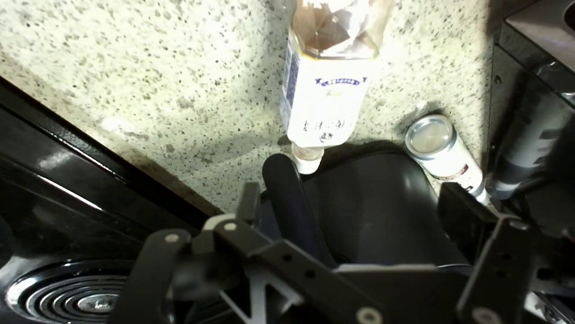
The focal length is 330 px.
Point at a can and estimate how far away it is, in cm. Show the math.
Location: (442, 150)
Edges: (432, 176), (468, 150)
Size in the image = sqrt((468 - 432)^2 + (176 - 150)^2) = 44 px
Real size ≈ 4.8 cm
Depth = focal length * real size / size in the image = 330 * 4.8 / 44 = 36.0 cm
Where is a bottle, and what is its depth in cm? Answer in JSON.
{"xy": [330, 99], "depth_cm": 24.3}
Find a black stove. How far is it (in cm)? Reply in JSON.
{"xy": [54, 167], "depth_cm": 25.6}
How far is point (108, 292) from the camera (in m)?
0.388
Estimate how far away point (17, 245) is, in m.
0.307
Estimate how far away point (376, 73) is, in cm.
31.2
